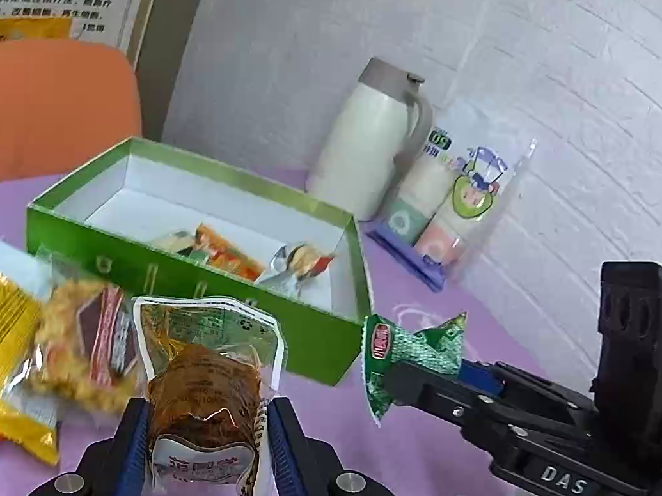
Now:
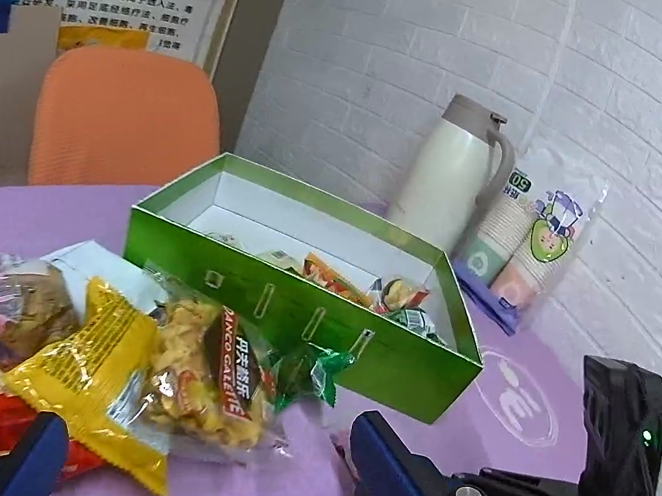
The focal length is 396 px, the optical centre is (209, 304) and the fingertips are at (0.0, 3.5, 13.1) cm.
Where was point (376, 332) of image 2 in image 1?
[258, 301]
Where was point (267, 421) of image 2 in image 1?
[140, 388]
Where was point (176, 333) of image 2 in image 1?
[53, 312]
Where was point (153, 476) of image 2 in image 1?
[44, 446]
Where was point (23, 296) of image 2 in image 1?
out of view
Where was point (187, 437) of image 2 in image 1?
[70, 407]
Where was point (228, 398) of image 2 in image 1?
[97, 369]
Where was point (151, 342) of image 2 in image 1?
[37, 326]
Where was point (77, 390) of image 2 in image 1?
out of view
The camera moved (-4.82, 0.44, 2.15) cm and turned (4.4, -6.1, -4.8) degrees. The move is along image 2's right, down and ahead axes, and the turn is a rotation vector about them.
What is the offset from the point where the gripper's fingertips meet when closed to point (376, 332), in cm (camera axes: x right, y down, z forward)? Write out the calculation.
Same point in image 1: (258, 301)
Lens distortion: too large to triangulate
Depth ≈ 24.3 cm
Right of the camera ≈ 11.0 cm
Down from the camera ≈ 1.9 cm
Offset = (right, down, depth) - fingertips = (11.0, 1.9, 24.3) - (0.0, 3.5, 13.1) = (11.0, -1.6, 11.2) cm
Between the fingers? no
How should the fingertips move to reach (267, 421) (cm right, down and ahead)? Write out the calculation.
Same point in image 1: (140, 388)
Lens distortion: small
Corrected for the turn = (140, 388) rotated by (-4.4, 6.1, 4.8) degrees = (174, 415)
Parallax in x = 174 - 267 = -93 px
Pixels from centre = 174 - 209 = -35 px
Depth = (focal length * move right - pixels from centre * move ahead) / parallax = (396 * (-4.82) - (-35) * 2.15) / (-93) = (-1908.72 - (-75.25)) / (-93) = -1833.47 / (-93) = 19.7 cm
Right of the camera ≈ 3.0 cm
Down from the camera ≈ 6.1 cm
Offset = (right, down, depth) - fingertips = (3.0, 6.1, 19.7) - (0.0, 3.5, 13.1) = (3.0, 2.6, 6.6) cm
Between the fingers? no
